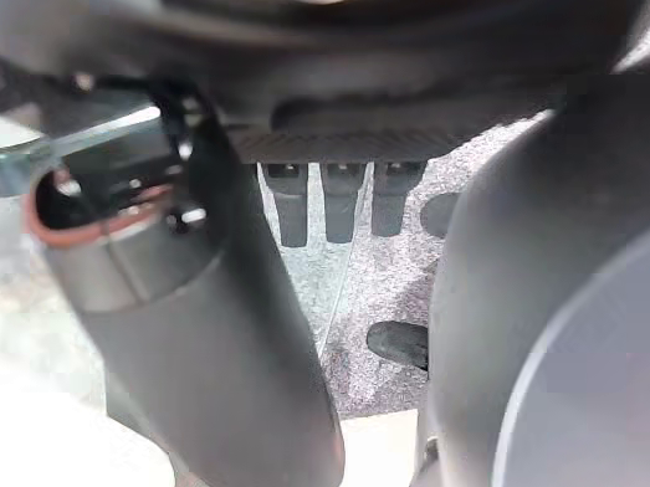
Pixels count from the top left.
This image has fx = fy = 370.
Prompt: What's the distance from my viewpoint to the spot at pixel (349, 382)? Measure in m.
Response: 0.703

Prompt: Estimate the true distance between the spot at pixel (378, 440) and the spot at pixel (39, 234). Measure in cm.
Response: 75.4

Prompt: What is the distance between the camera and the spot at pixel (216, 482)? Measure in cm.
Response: 8.6

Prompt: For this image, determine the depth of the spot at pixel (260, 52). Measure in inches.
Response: 2.0

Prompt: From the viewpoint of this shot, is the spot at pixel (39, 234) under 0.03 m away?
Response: no

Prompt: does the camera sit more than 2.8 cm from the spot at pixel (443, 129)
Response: yes

